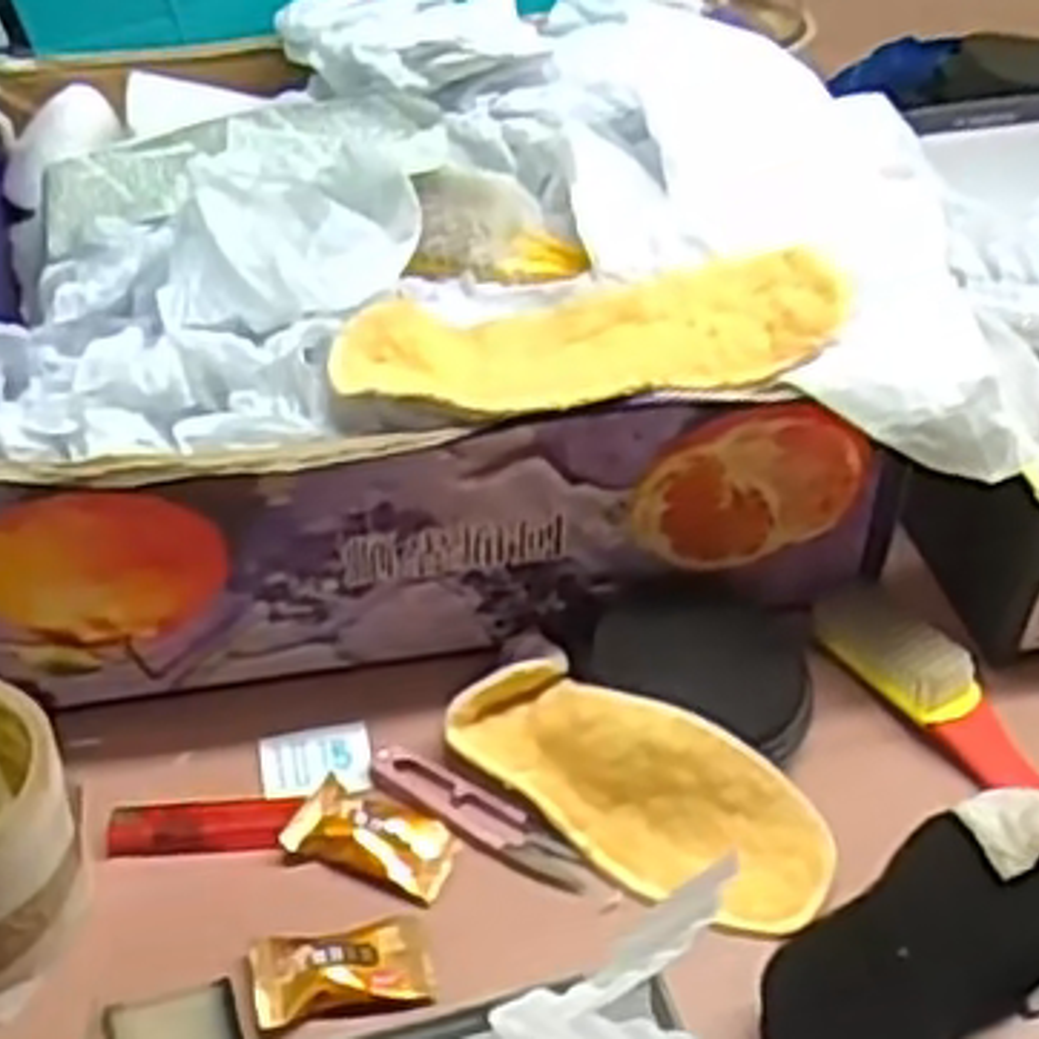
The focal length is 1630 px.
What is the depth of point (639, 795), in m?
0.645
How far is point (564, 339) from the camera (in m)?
0.631
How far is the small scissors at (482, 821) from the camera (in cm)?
66.0
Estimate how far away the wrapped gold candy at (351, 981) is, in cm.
60.2
